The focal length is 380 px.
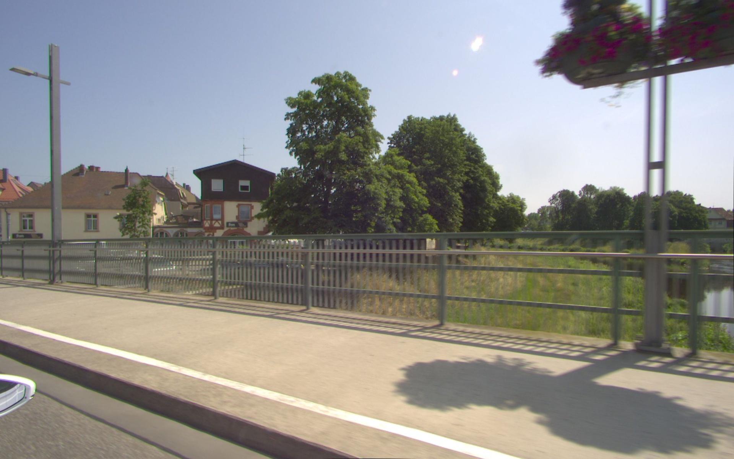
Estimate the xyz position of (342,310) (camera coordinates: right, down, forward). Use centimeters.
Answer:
(-153, 432, 2279)

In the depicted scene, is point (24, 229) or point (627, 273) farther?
point (24, 229)

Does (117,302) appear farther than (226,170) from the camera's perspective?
No

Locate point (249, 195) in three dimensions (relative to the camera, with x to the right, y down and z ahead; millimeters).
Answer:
(-14358, -4768, 45755)

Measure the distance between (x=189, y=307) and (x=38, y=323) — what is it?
7.31 feet

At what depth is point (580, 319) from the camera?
29968 millimetres

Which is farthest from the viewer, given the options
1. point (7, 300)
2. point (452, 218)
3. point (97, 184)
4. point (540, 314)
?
point (97, 184)

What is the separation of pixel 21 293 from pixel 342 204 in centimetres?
1747

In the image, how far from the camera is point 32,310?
7.26m

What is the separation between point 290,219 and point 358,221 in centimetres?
476

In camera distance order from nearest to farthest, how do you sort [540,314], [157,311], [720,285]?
1. [720,285]
2. [157,311]
3. [540,314]

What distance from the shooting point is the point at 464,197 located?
152 ft

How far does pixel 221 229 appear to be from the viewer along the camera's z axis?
44.9 metres

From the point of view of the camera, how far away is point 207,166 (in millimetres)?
43836

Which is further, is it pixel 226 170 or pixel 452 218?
pixel 226 170

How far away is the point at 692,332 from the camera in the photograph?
22.6m

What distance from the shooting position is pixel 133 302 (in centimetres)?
785

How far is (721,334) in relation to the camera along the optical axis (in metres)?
20.0

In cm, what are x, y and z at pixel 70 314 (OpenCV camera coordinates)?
(-534, 136, 676)

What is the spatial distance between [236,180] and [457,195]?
2627cm

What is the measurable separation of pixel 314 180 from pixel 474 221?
25609 mm

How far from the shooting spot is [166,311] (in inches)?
269

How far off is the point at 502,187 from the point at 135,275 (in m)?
77.2
